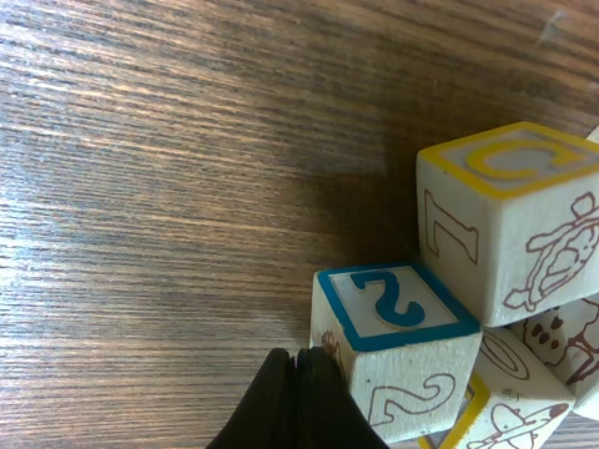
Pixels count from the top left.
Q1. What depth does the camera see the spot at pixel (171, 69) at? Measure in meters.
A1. 0.074 m

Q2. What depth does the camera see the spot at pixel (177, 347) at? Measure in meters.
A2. 0.103 m

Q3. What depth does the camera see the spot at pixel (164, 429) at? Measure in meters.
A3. 0.115 m

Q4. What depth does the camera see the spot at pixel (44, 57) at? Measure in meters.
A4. 0.068 m

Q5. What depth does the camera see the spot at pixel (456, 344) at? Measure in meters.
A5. 0.080 m

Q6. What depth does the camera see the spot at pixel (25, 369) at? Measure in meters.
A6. 0.095 m

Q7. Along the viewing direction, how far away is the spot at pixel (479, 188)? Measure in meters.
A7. 0.073 m

